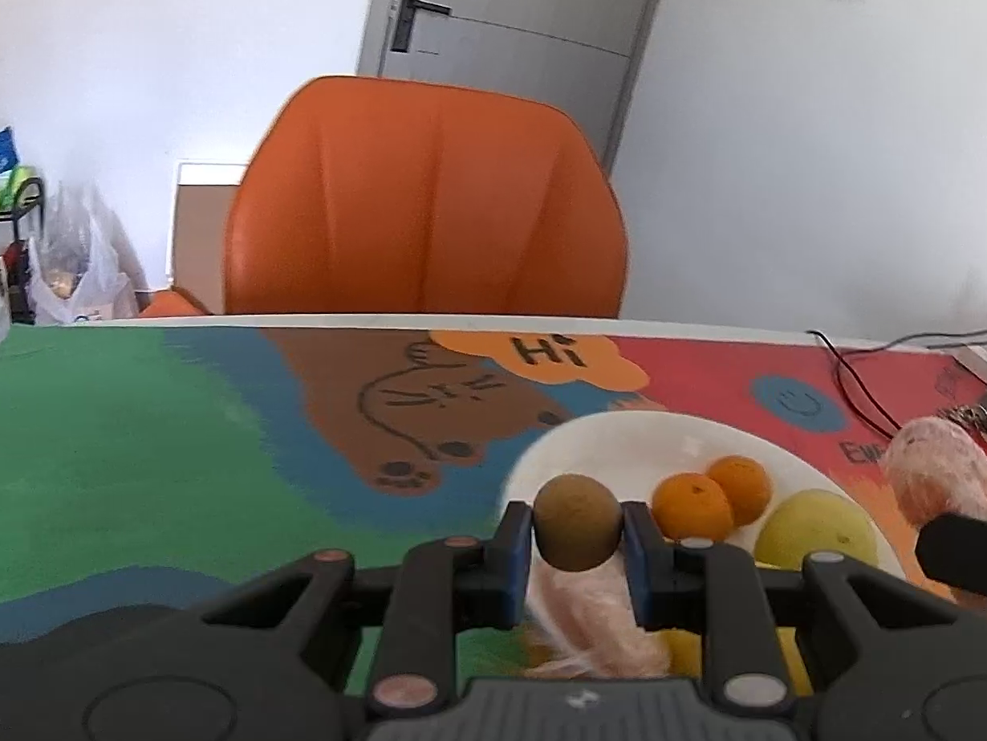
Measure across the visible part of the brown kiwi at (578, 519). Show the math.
Physical size ≈ 2.4 cm
Edge pixels: (578, 474), (578, 572)
Apparent size = 572 − 474 = 98 px
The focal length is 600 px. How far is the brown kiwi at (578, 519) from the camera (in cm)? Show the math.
Distance = focal length × physical size ÷ apparent size = 600 × 2.4 ÷ 98 = 14.7 cm
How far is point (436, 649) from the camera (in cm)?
6.8
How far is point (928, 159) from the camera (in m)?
0.896
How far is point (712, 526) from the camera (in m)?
0.272
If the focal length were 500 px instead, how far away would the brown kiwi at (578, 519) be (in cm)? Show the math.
Distance = focal length × physical size ÷ apparent size = 500 × 2.4 ÷ 98 = 12.2 cm
